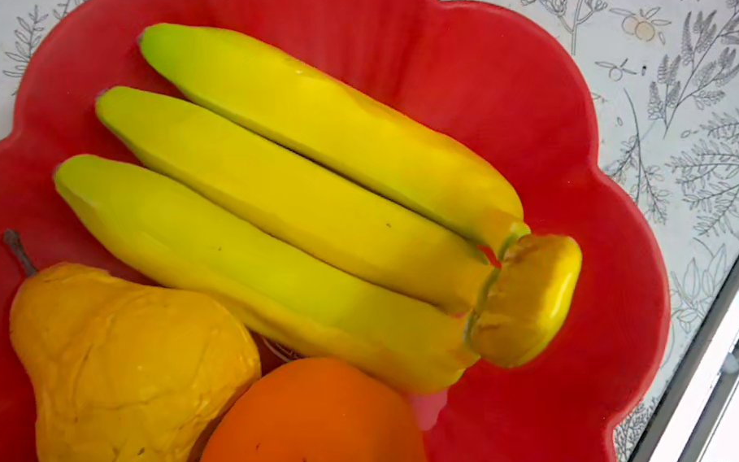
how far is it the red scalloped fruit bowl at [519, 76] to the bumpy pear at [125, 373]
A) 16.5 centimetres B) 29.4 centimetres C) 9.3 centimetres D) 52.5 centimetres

A)

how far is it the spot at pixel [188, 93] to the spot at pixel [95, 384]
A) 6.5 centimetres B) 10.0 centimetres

B)

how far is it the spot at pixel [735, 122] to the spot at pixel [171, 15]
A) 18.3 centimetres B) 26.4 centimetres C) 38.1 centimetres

B)

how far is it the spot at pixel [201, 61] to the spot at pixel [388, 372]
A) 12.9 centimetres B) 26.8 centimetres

A)

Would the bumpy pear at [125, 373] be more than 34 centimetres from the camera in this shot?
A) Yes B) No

B)

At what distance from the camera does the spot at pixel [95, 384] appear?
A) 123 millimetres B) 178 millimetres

B)

